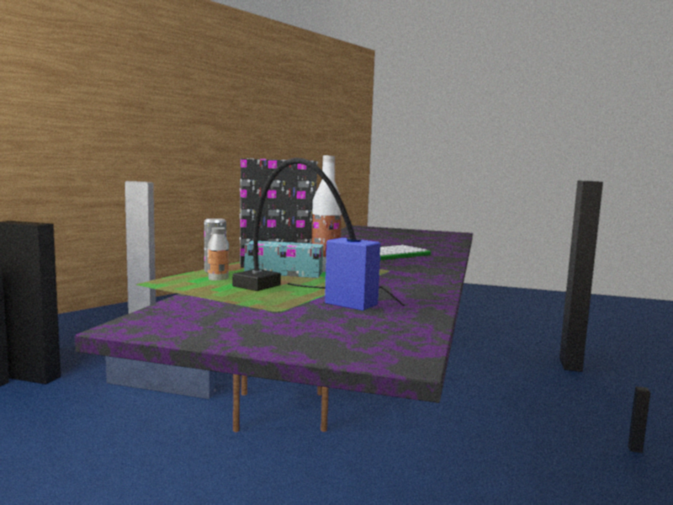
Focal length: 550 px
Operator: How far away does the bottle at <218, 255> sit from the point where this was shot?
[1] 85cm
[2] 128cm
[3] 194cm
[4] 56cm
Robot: 2
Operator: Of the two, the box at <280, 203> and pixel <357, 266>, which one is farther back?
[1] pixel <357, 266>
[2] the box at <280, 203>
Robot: 2
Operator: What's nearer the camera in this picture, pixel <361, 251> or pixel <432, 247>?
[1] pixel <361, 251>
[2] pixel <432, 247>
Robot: 1
